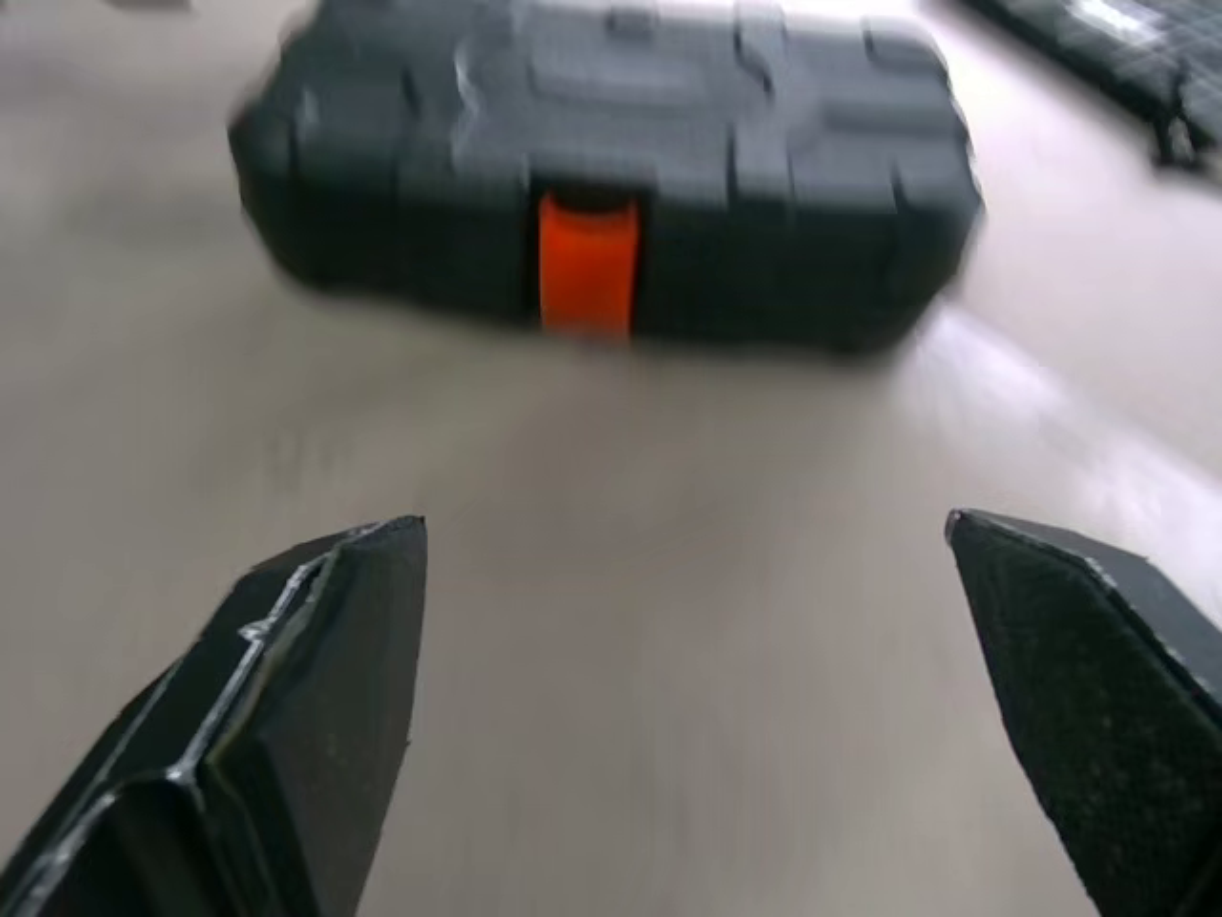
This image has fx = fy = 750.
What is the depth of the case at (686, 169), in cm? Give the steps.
True size: about 23.8 cm
Endpoints: (229, 136), (978, 190)
Size in pixels = sqrt((978 - 229)^2 + (190 - 136)^2) = 751 px
Depth = focal length * true size / size in pixels = 750 * 23.8 / 751 = 23.8 cm
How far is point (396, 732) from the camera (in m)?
0.085
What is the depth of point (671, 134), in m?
0.241
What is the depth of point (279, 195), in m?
0.235
